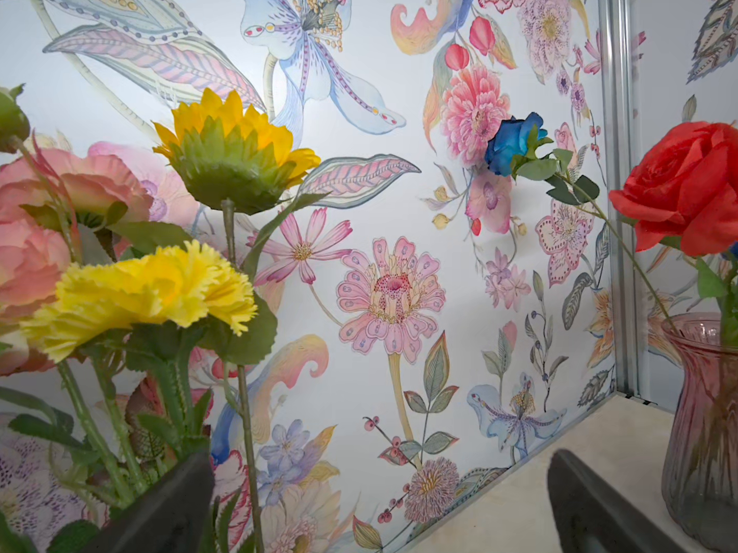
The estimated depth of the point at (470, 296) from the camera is 18.8 in.
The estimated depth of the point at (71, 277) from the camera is 4.8 in.
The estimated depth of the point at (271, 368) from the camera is 14.0 in.
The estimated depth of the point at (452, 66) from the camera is 17.2 in.
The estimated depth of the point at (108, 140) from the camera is 11.2 in.
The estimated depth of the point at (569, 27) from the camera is 21.2 in.
